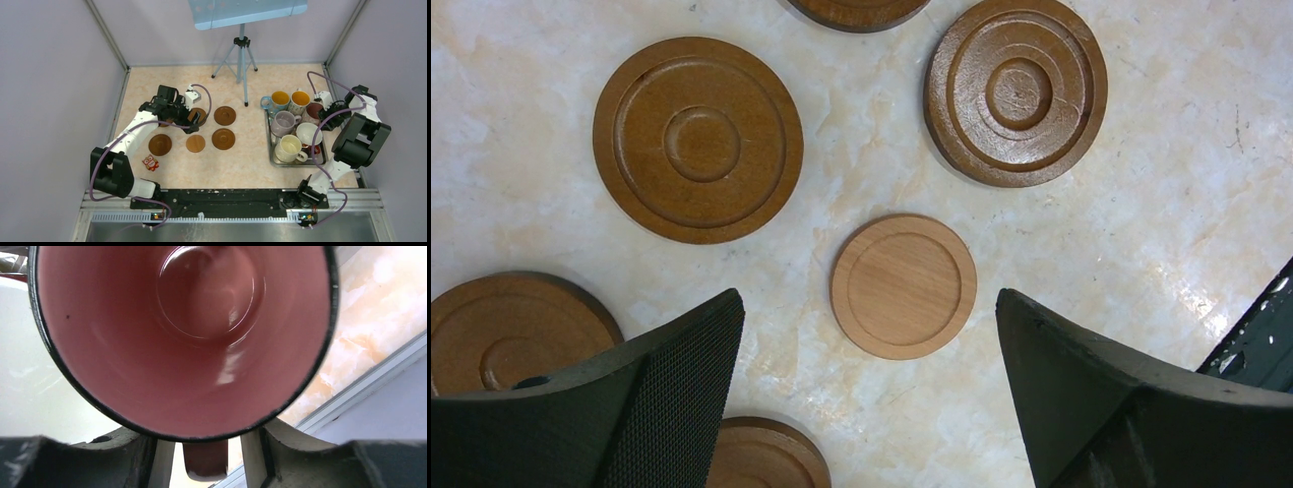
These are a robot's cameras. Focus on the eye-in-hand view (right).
viewer distance to the round brown wooden coasters at [698, 140] - 23.8 cm.
the spot at pixel [1194, 217] camera depth - 28.9 cm.
depth at the spot at pixel [1153, 440] - 6.8 cm.
range offset the spot at pixel [1251, 284] behind the spot at pixel [1066, 111] - 4.2 cm.
the spot at pixel [937, 29] camera distance - 25.2 cm.
distance from camera to the spot at pixel [982, 194] - 26.9 cm.
